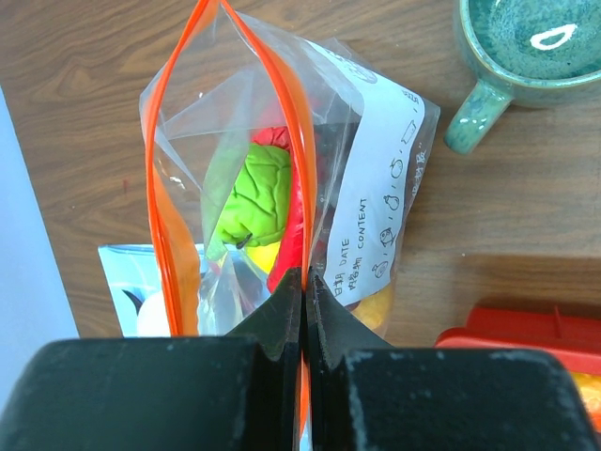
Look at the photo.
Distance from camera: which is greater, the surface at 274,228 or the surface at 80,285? the surface at 80,285
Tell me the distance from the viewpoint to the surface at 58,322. 64.7cm
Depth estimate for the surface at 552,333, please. 24.7cm
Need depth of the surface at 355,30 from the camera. 28.5cm
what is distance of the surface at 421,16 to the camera 26.1cm
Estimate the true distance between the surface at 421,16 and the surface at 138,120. 32.3cm
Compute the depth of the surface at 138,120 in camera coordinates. 42.5cm
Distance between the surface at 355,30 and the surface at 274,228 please 17.4cm
